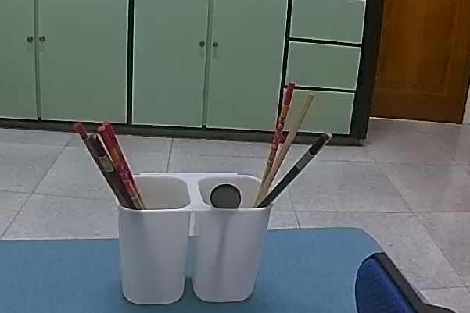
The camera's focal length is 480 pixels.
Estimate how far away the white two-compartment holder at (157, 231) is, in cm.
47.3
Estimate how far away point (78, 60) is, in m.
2.262
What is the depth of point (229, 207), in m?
0.441
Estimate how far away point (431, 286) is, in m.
1.235
